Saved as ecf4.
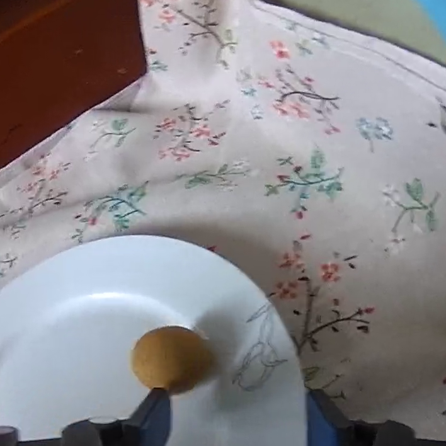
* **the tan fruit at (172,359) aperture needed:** 30mm
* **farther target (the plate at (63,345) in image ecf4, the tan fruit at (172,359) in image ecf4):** The plate
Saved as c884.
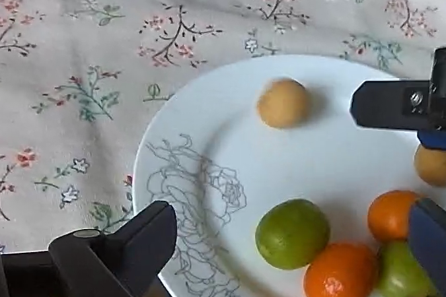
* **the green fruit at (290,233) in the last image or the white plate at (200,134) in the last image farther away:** The white plate
